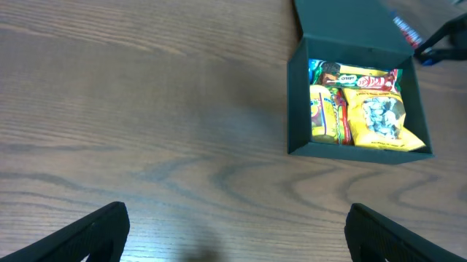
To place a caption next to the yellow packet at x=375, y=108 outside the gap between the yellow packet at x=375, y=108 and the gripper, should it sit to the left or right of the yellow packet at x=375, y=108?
Right.

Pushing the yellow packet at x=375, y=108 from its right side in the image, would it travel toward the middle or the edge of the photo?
The middle.

